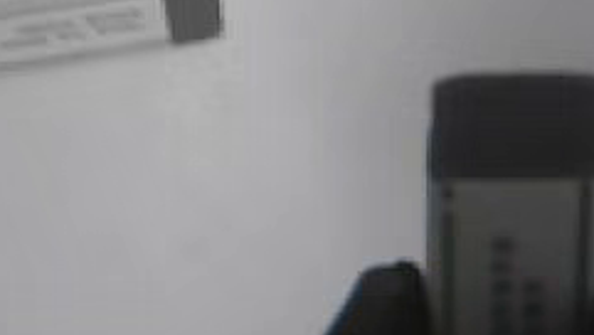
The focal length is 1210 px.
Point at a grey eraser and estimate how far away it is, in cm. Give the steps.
Location: (523, 328)
Edges: (431, 327), (591, 328)
Size in the image = √((591 - 431)² + (328 - 327)²) = 160 px
Real size ≈ 1.5 cm
Depth = focal length · real size / size in the image = 1210 · 1.5 / 160 = 11.3 cm
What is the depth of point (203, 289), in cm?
30.8
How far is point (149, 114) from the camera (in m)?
0.30
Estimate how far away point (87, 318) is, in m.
0.31
